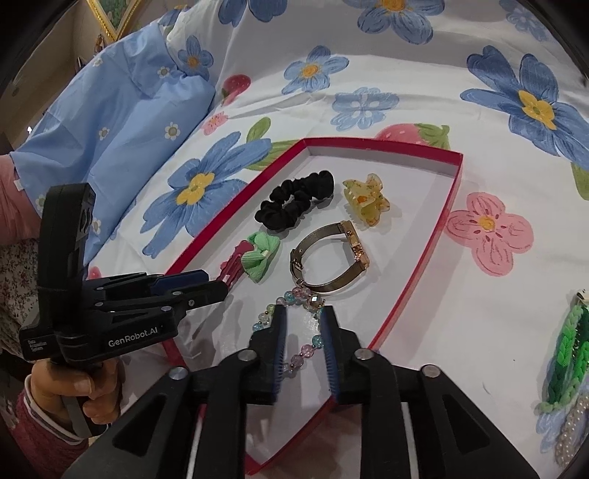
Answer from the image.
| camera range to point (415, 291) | 14 cm |
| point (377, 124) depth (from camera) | 26 cm |
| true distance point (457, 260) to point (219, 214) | 24 cm |
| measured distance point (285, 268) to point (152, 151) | 52 cm |
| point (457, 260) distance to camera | 13 cm |
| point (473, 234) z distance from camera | 14 cm |
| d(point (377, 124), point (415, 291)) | 24 cm |
